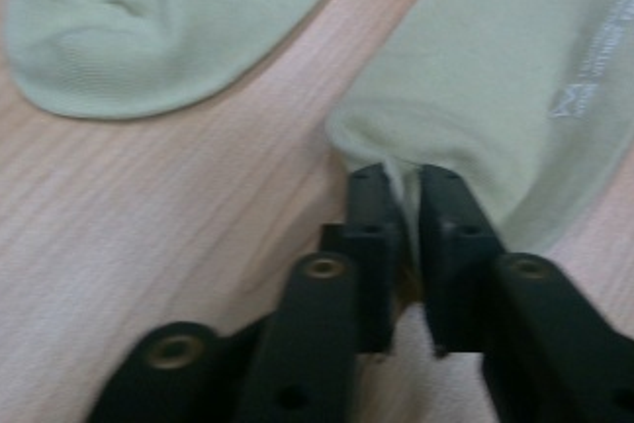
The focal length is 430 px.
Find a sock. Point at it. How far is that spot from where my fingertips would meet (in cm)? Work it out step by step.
Where the fingertips would meet: pixel (398, 216), depth: about 11.4 cm
Sock: pixel (137, 28), depth: about 12.2 cm
Ahead = object depth - fingertip depth = 12.2 - 11.4 = 0.8 cm
Right of the fingertips: about -7.4 cm
Down from the fingertips: about -5.4 cm
Straight-line distance = sqrt(ahead^2 + right^2 + down^2) = sqrt(0.8^2 + (-7.4)^2 + (-5.4)^2) = 9.2 cm
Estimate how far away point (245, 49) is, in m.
0.124
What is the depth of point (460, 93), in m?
0.109
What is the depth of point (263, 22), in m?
0.127
